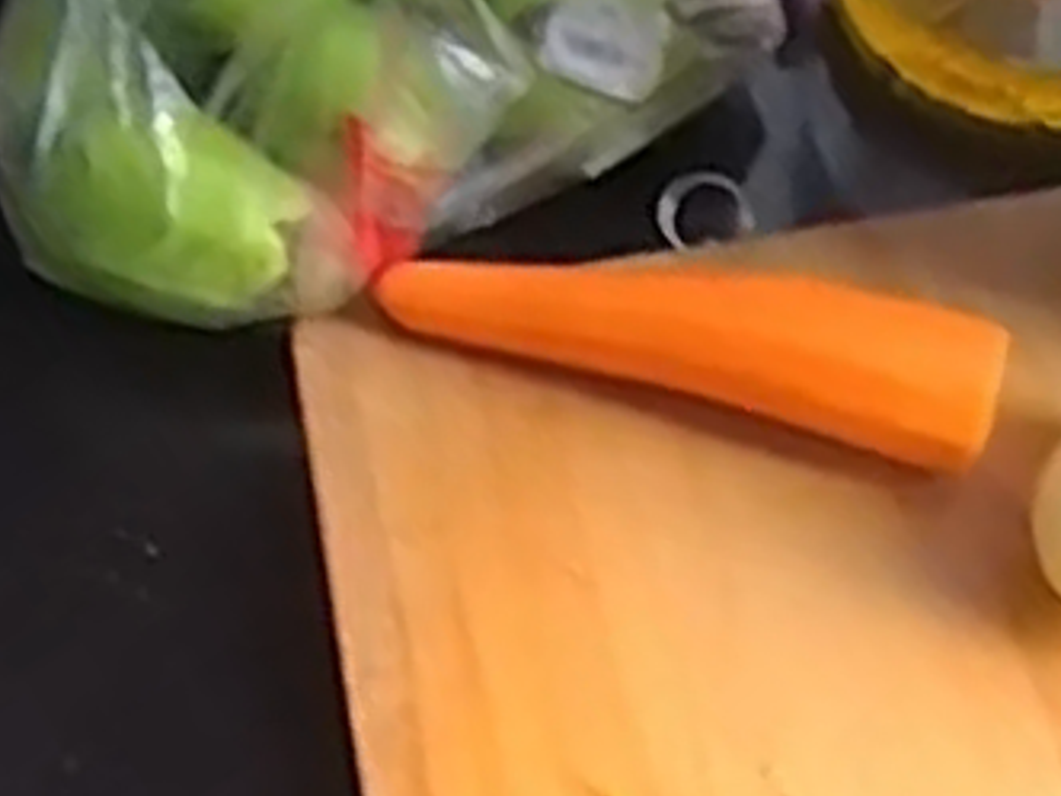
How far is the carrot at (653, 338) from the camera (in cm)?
59.9
